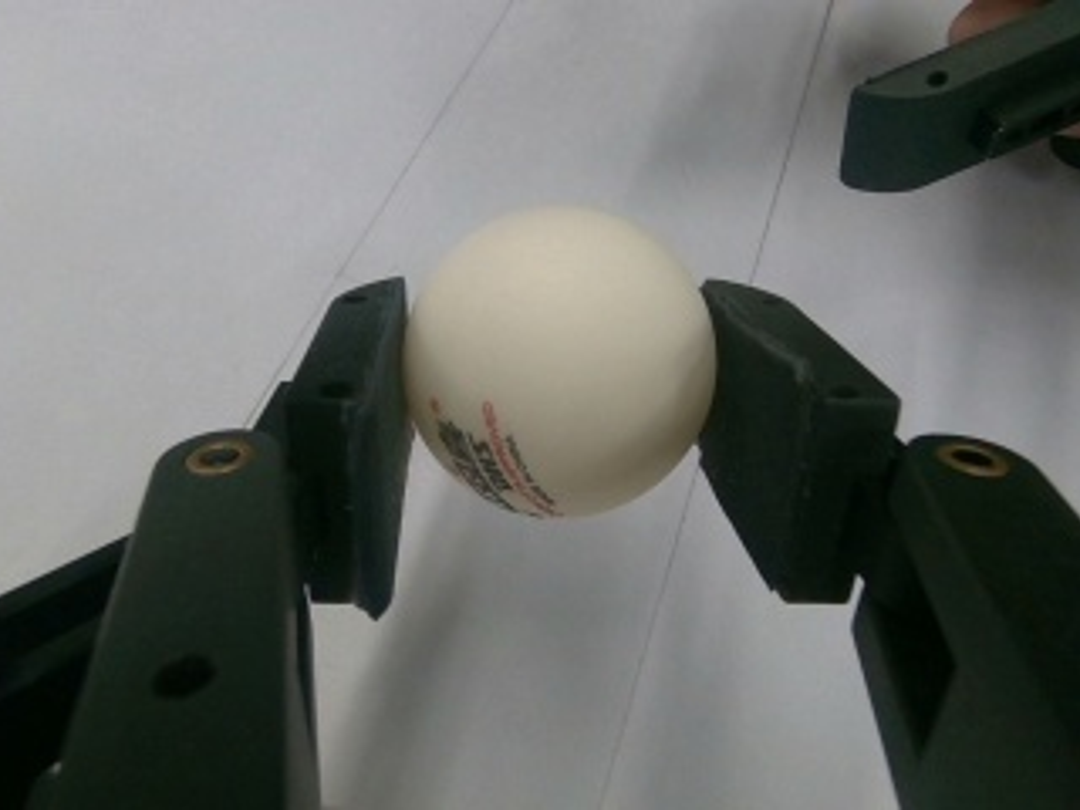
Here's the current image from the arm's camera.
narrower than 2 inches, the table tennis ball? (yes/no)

Yes

